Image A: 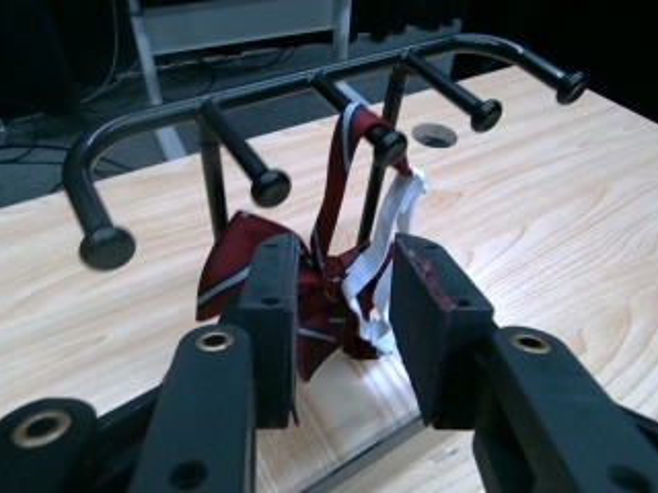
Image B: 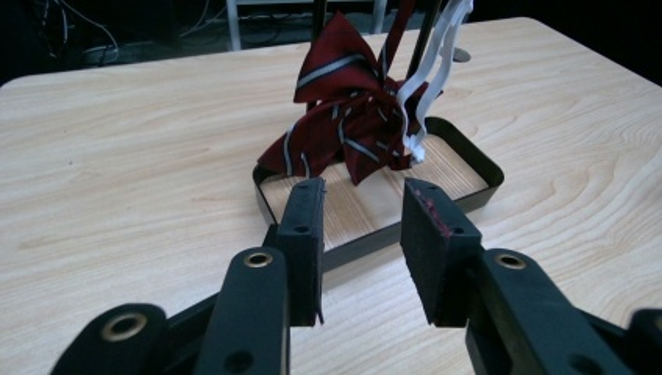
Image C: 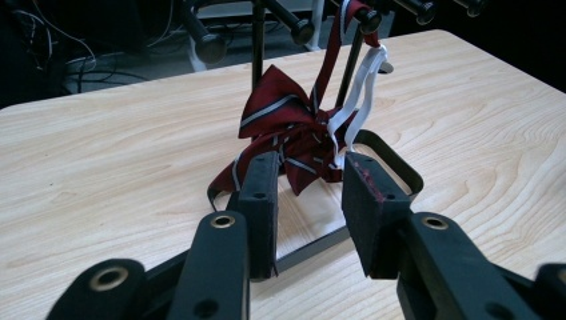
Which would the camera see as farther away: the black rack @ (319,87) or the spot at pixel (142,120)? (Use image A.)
The black rack @ (319,87)

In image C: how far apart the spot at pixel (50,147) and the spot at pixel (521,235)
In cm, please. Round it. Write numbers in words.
Fifty-one centimetres

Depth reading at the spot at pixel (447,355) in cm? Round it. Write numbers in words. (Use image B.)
Twenty-two centimetres

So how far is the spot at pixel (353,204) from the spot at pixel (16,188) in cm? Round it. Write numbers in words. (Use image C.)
Thirty-four centimetres

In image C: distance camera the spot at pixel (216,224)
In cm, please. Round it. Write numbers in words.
Seven centimetres

